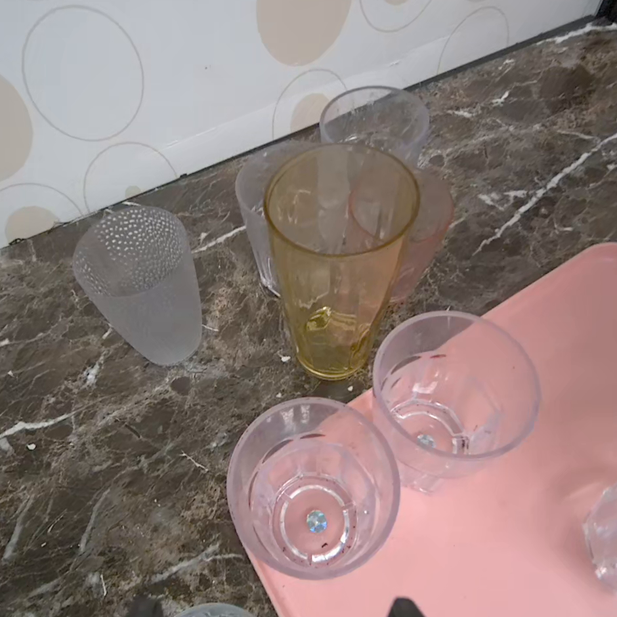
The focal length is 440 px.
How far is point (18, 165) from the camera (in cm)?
43.1
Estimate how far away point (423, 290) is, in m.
0.38
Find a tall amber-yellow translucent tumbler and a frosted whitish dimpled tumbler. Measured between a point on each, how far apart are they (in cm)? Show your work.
Tall amber-yellow translucent tumbler: pixel (331, 290), depth ≈ 24.2 cm
Frosted whitish dimpled tumbler: pixel (134, 260), depth ≈ 31.8 cm
Offset across the image ≈ 13.6 cm
Depth offset = 31.8 - 24.2 = 7.6 cm
Straight-line distance = √(offset across the image² + depth offset²) = √(13.6² + 7.6²) = 15.6 cm
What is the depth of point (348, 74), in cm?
50.7
